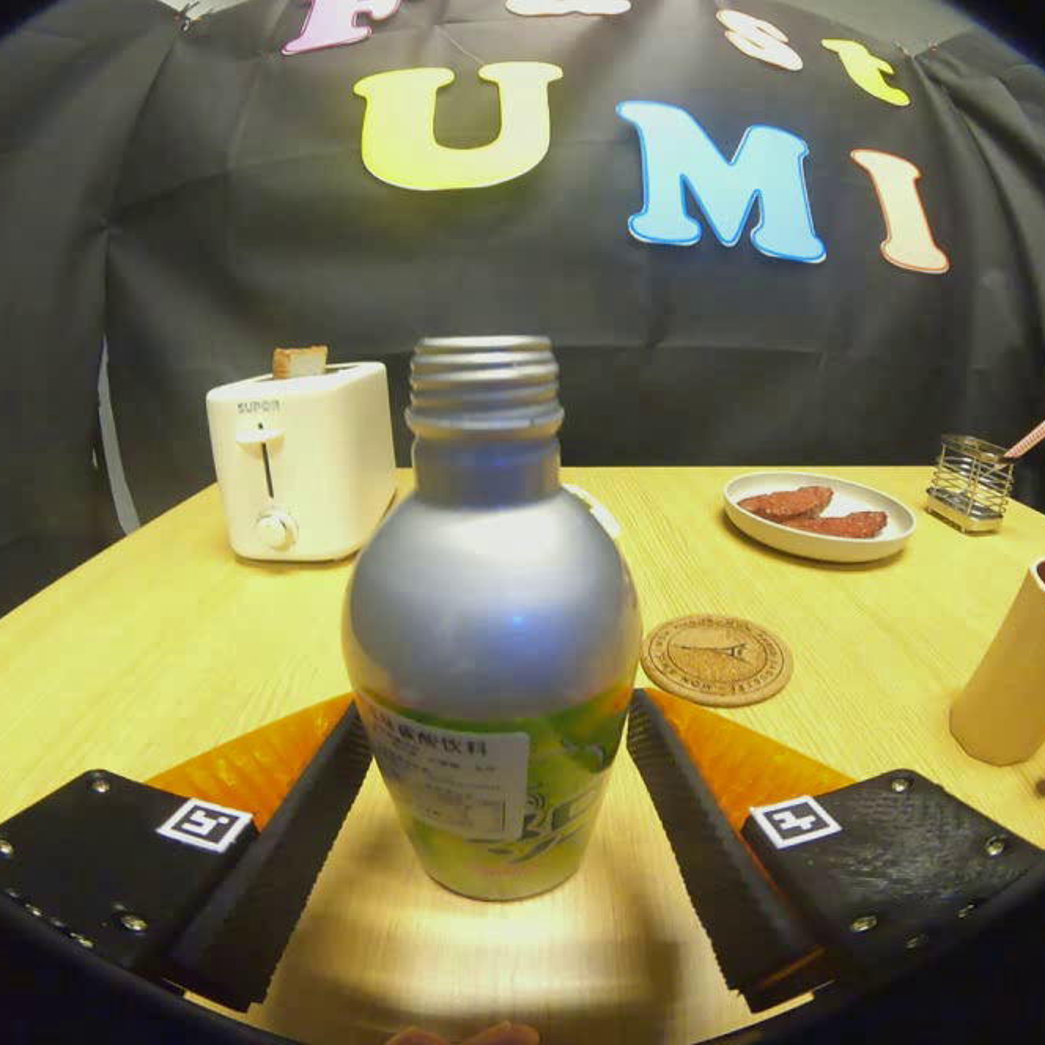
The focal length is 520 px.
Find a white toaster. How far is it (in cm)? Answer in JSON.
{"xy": [302, 441], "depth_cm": 32.8}
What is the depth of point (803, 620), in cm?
28.8
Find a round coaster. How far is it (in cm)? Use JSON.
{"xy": [715, 657], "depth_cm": 25.6}
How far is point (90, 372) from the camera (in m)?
0.541
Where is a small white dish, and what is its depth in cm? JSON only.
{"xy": [847, 551], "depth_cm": 33.9}
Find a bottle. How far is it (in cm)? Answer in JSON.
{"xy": [491, 617], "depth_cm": 8.3}
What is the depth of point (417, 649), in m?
0.084
